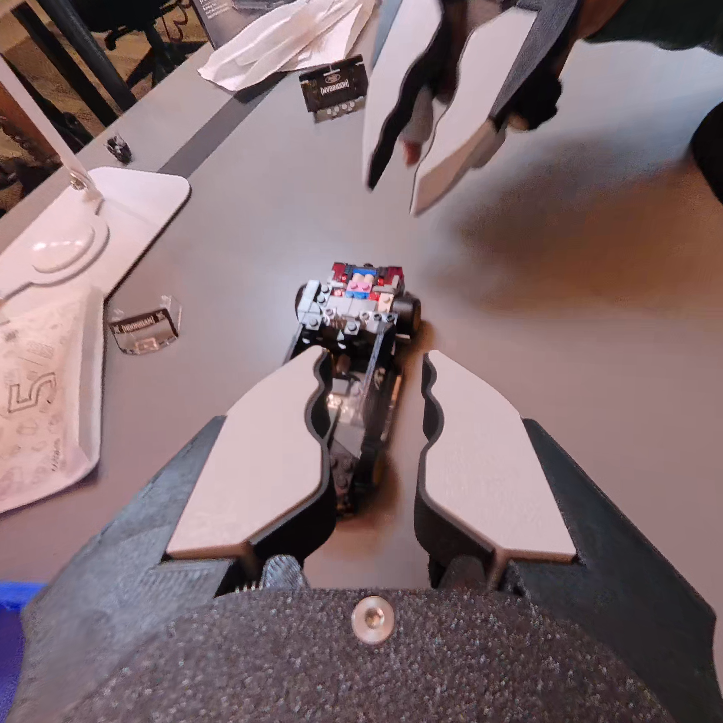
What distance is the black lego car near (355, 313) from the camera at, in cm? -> 21.6 cm
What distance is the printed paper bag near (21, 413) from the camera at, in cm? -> 27.1 cm
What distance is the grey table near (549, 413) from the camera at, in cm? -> 18.6 cm
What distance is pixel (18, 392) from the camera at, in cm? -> 28.0 cm
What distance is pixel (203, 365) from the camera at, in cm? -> 26.1 cm
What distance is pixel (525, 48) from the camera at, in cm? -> 16.0 cm
